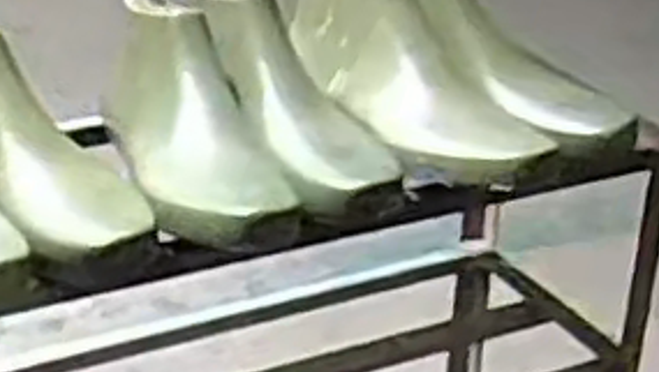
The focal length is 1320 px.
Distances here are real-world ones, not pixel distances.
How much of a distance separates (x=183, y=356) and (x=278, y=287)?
114mm

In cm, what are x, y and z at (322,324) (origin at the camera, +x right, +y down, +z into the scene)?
(-0.7, 12.8, 122.2)

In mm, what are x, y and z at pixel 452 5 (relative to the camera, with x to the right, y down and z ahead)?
(91, -135, 993)

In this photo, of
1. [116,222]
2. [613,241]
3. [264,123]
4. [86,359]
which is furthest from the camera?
[613,241]

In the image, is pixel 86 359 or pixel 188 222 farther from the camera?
pixel 86 359

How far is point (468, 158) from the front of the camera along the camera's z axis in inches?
36.03

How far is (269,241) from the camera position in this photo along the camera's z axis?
85.0cm

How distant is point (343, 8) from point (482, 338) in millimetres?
362

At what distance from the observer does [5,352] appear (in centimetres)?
109.8

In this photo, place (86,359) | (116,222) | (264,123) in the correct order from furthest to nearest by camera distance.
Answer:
(86,359) → (264,123) → (116,222)

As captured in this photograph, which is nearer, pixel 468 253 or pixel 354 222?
pixel 354 222

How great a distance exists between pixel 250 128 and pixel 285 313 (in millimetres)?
339

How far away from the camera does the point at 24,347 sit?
1108 millimetres

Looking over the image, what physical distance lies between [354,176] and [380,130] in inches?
3.48

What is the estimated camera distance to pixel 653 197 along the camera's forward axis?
43.07 inches

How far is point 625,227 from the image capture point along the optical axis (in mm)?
2781

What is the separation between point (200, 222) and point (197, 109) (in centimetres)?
9.1

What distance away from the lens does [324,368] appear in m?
1.115

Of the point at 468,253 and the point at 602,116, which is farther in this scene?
the point at 468,253

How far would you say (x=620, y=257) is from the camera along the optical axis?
2828mm

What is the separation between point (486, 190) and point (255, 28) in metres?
0.202

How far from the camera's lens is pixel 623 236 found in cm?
279.6

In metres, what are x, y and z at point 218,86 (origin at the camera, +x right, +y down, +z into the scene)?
(-0.078, -0.070, 0.924)
